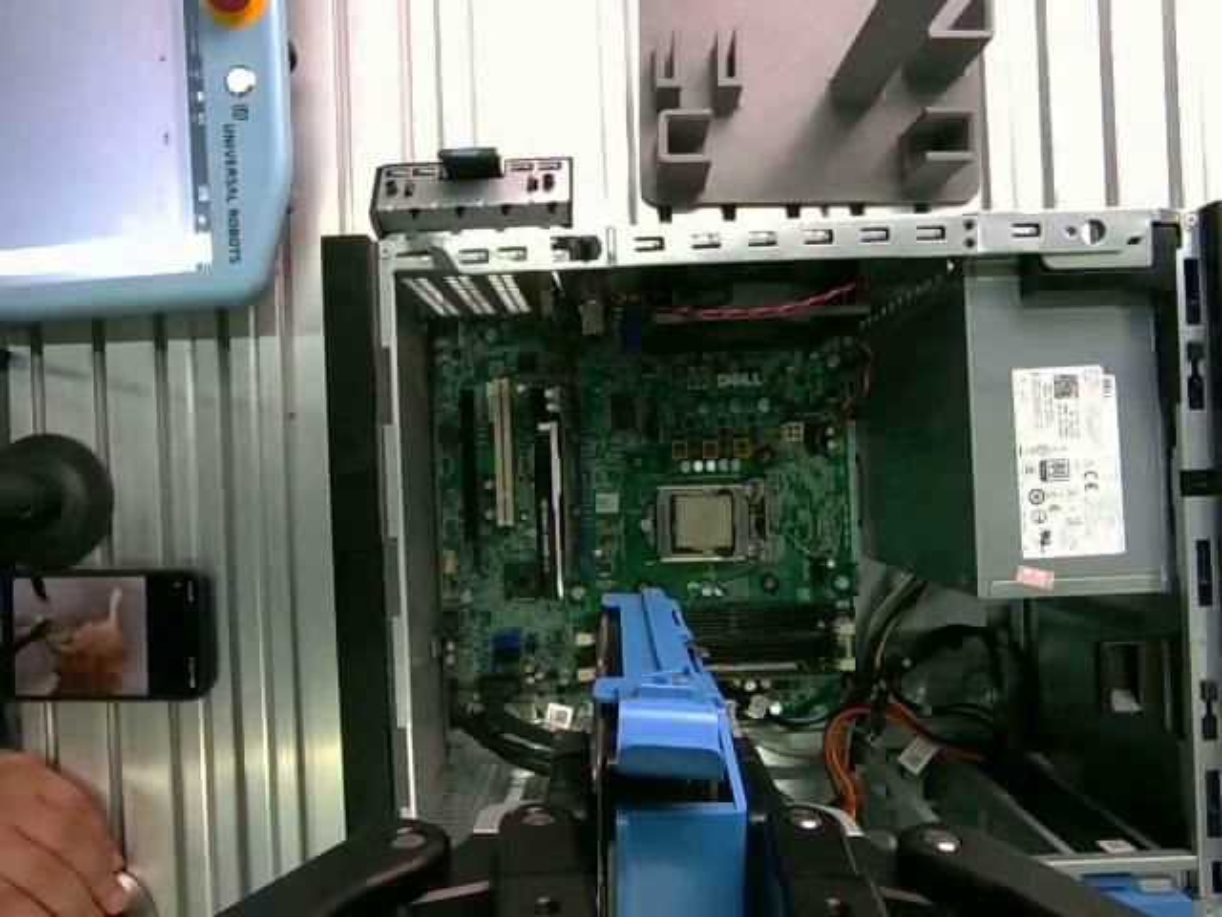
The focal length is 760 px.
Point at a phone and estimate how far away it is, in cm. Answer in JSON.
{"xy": [90, 635], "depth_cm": 45.4}
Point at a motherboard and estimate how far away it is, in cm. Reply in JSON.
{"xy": [608, 467], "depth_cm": 44.7}
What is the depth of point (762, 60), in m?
0.457
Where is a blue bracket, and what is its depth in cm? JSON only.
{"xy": [680, 851], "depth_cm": 11.6}
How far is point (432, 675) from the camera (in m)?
0.420
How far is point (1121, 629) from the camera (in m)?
0.336
